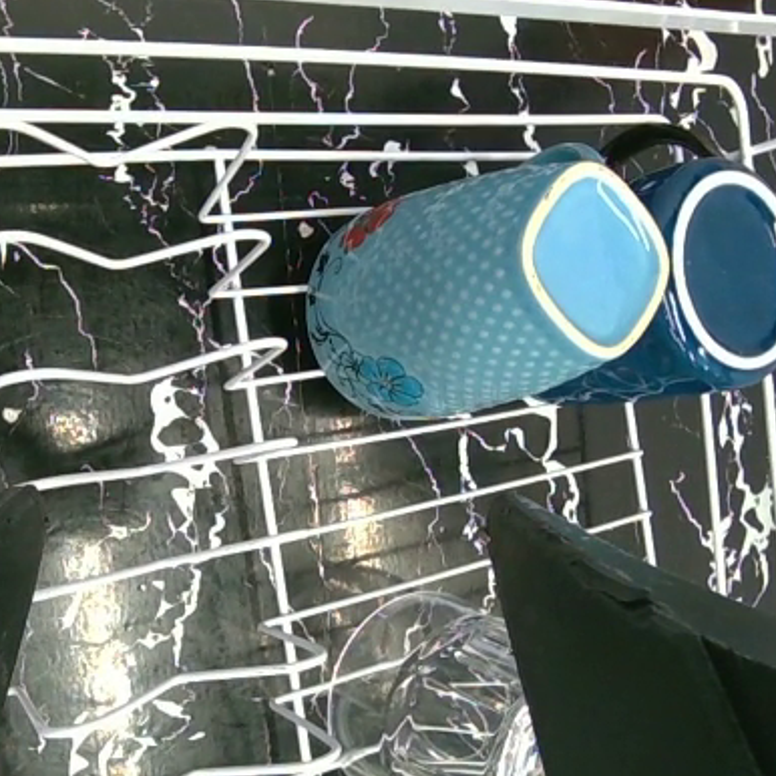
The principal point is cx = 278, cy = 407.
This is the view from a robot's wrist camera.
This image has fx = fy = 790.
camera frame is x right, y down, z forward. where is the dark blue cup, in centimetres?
[15.3, -2.7, 26.7]
